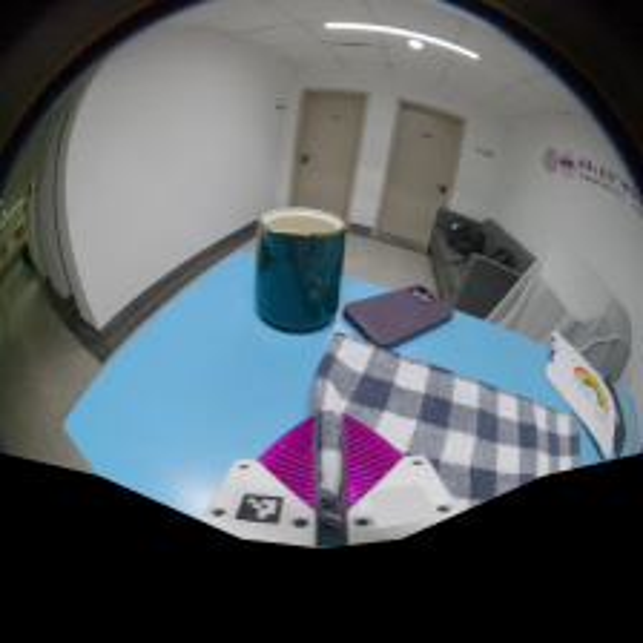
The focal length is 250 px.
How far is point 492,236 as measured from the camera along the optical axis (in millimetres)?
2290

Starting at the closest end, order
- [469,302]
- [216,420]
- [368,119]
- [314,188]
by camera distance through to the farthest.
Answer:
[216,420] → [469,302] → [368,119] → [314,188]

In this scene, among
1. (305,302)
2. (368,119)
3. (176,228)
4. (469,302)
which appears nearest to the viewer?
(305,302)

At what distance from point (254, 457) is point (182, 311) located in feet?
0.69

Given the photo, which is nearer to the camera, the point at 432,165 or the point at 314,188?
the point at 432,165

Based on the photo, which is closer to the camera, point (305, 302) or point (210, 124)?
point (305, 302)

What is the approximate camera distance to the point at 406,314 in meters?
0.33

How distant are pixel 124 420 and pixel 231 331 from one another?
160mm

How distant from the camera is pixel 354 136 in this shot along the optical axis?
2815 millimetres

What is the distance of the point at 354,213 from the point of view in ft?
10.87

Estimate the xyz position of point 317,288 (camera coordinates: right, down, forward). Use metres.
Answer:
(-0.005, -0.034, 0.261)

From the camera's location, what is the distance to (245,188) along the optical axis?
2.58 metres

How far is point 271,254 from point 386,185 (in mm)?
3508

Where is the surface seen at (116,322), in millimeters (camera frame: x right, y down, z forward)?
(-1480, 16, 1343)

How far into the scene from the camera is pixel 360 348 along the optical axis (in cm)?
26.1

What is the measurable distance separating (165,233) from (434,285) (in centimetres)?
262.5

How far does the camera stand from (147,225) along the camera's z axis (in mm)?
1444

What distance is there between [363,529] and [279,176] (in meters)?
3.93

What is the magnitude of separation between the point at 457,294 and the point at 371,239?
1.99m

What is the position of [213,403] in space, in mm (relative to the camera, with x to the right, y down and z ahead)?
(-97, 74, 203)

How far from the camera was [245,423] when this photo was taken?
0.19m

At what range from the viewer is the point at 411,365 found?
24.9 cm

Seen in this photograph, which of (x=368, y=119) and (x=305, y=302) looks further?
(x=368, y=119)
